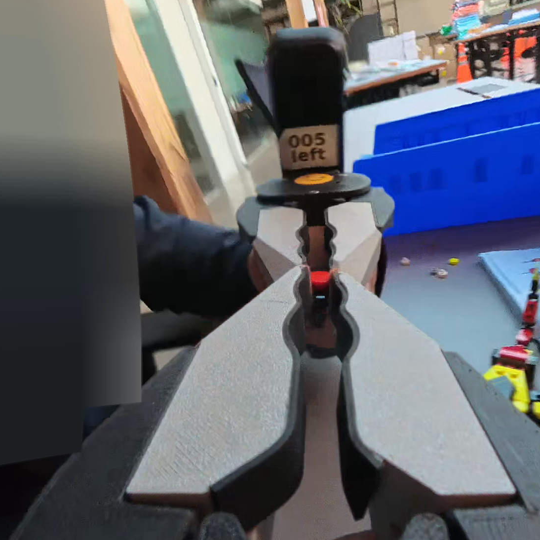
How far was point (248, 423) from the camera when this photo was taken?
7.4 centimetres

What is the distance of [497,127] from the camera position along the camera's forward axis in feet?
1.84

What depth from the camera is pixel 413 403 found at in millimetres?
75

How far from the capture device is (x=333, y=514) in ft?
0.65

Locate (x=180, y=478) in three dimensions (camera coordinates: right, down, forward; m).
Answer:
(-0.014, 0.035, 0.065)

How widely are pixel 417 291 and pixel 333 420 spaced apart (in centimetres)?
16.7

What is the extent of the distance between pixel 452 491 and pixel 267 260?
13.6 cm

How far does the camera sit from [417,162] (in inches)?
17.08

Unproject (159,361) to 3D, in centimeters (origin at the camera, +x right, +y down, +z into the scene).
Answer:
(-30.2, 26.8, 115.0)

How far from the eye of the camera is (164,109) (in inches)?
47.95

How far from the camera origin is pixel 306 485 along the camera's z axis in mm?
220

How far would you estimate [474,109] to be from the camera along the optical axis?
563 millimetres

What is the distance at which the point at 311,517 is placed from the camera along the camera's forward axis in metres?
0.20

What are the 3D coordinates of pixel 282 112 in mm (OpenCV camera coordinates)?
(10, -94, 257)
